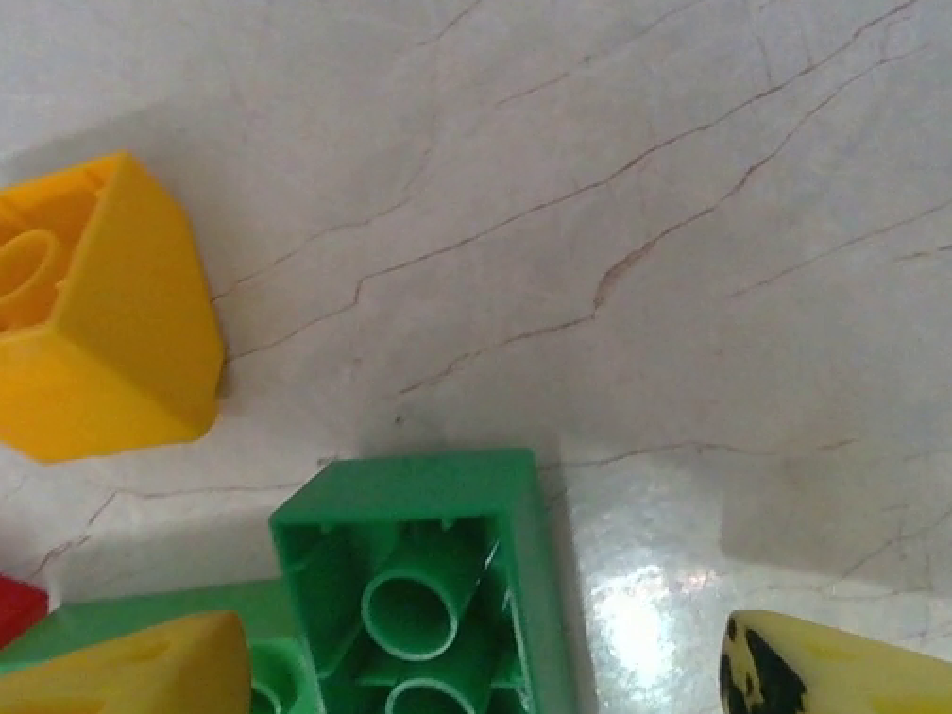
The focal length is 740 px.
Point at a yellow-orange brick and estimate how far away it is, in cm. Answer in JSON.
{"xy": [65, 312], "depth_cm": 8.8}
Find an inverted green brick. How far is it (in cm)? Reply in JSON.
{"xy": [442, 633], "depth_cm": 9.6}
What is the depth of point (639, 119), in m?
0.09
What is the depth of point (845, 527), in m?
0.10
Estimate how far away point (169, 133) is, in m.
0.11
